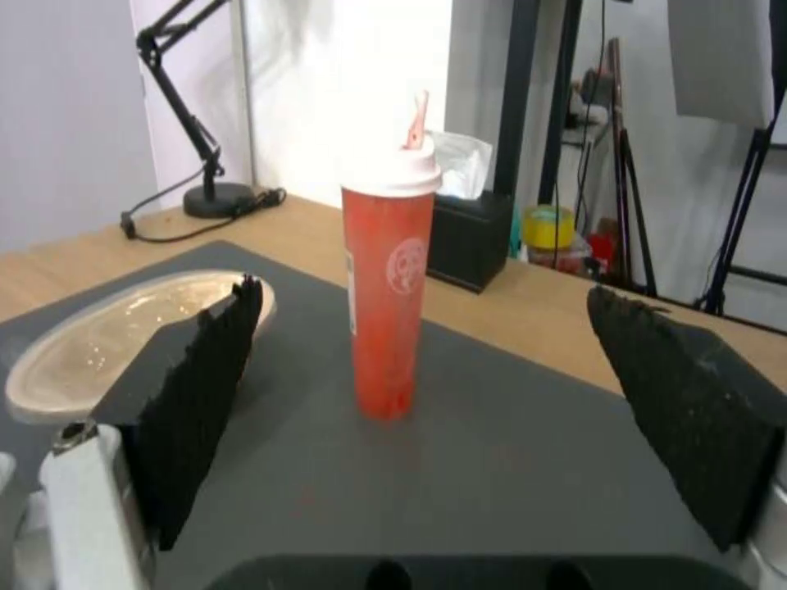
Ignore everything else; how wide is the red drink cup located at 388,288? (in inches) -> Probably around 2.7 in.
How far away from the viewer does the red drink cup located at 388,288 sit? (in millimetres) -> The red drink cup located at 388,288 sits about 329 mm away.
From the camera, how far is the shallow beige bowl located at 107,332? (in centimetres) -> I'd estimate 37.5 cm.
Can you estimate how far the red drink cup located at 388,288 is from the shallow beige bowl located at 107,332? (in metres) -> approx 0.271 m
